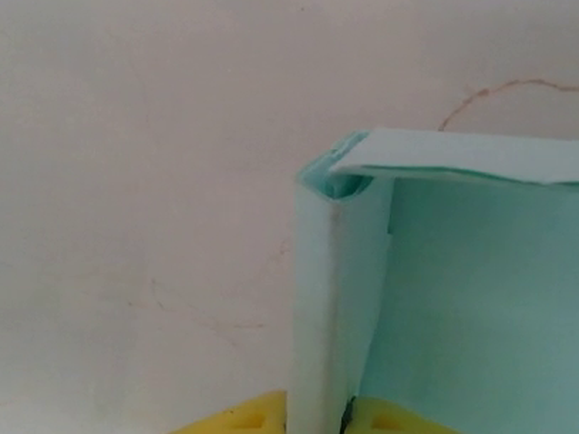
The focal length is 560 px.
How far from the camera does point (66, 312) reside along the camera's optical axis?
15.2cm

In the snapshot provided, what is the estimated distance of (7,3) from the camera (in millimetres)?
178

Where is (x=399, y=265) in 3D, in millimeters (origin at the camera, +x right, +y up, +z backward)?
(26, -11, -133)

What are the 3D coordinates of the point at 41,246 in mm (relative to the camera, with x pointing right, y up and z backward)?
(-69, -8, -158)

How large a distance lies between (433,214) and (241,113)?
0.190ft

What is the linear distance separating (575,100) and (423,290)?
0.059 meters

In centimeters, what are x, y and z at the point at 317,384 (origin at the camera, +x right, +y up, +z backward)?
(0.4, -2.1, -7.0)

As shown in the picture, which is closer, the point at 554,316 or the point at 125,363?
the point at 554,316

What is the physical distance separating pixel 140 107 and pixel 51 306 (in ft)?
0.196

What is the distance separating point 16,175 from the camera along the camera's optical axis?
16.4 centimetres

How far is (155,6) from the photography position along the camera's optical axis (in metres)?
0.164

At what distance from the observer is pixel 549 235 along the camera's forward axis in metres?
0.124

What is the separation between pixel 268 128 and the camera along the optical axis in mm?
148

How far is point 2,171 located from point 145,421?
8.4 centimetres

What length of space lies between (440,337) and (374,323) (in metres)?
0.015

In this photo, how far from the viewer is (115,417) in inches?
5.64

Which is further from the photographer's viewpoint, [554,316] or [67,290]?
[67,290]

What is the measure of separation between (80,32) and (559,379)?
159 mm

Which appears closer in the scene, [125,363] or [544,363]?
[544,363]

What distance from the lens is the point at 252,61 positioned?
15.3 centimetres

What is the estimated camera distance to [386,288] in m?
0.133
